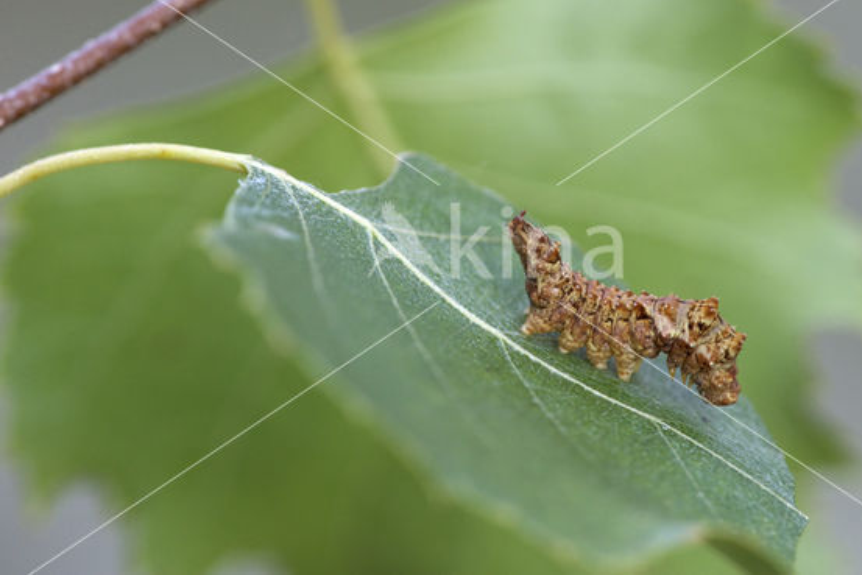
What's the overall length of the green leaf at (494, 371)? Measure in centimeters. Number only.

4

Could you estimate how far the green leaf at (494, 371) is from the camera? Measure in centimeters. Number only.

9

